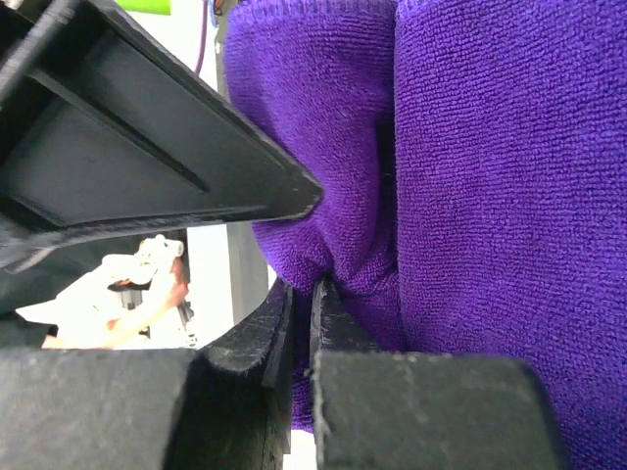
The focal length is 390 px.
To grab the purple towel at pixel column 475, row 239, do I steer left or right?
right
